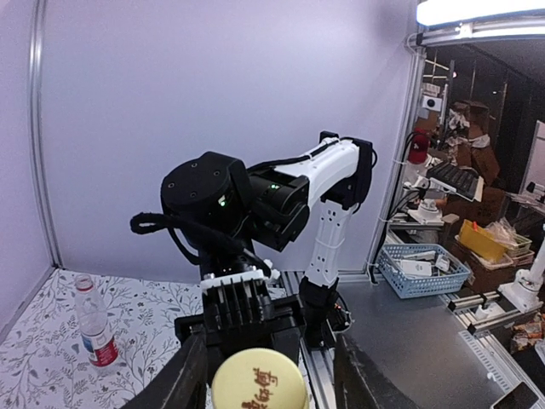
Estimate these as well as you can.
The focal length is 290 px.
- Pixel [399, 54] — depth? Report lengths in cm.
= 66.8
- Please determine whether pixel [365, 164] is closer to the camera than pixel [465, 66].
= yes
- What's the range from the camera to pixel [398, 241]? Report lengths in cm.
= 112.9
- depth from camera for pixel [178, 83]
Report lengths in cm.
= 63.8
